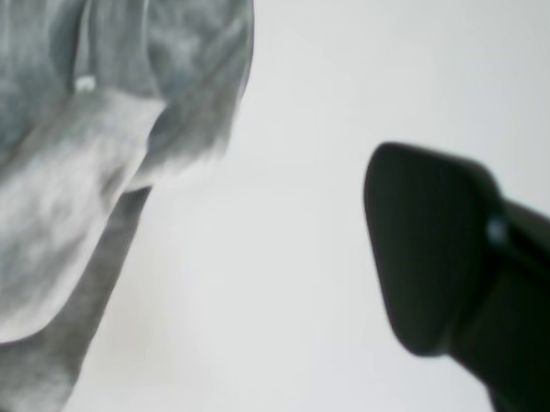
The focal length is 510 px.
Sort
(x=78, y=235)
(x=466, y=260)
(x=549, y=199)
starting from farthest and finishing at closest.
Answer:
(x=549, y=199), (x=78, y=235), (x=466, y=260)

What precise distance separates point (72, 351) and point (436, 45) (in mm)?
259

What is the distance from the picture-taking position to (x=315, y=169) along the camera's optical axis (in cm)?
27.5

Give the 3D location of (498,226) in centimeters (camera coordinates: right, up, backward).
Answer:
(2.8, -0.3, -7.2)

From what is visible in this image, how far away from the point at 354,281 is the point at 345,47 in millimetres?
134

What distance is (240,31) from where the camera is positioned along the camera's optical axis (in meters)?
0.274

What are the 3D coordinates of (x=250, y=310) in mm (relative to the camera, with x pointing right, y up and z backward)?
(-12, -50, -244)

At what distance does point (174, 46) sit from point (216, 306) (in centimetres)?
13.6

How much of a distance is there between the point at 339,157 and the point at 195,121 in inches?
3.13

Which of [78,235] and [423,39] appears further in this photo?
[423,39]

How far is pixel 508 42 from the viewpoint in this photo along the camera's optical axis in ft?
1.067

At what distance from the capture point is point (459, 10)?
32.7cm

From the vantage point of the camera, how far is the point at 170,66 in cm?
25.8

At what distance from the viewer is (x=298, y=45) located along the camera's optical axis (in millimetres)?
298

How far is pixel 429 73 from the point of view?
0.308 metres

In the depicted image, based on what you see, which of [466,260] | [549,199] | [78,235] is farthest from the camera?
[549,199]

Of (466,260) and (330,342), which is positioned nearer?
(466,260)

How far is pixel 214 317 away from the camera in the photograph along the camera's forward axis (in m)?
0.240

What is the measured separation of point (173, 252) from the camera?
0.245 m

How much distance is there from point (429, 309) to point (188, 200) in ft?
0.607

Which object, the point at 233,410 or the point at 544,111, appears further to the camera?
the point at 544,111

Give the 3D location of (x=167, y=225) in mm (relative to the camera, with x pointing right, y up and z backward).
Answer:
(-54, -10, -248)

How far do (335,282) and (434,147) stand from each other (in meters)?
0.094
